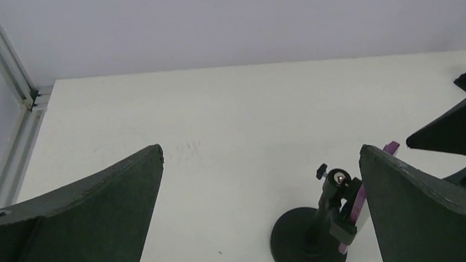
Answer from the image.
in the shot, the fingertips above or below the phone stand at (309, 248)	above
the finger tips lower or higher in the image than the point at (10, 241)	higher
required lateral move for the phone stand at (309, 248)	right
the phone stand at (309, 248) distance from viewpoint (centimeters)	46.3
